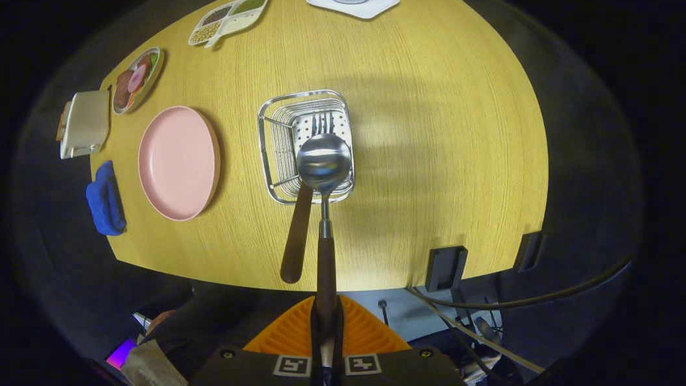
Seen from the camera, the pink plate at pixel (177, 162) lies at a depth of 0.267 m.
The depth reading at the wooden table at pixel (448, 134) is 0.237 m.
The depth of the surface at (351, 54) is 0.224 m.
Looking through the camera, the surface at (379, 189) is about 0.258 m away.
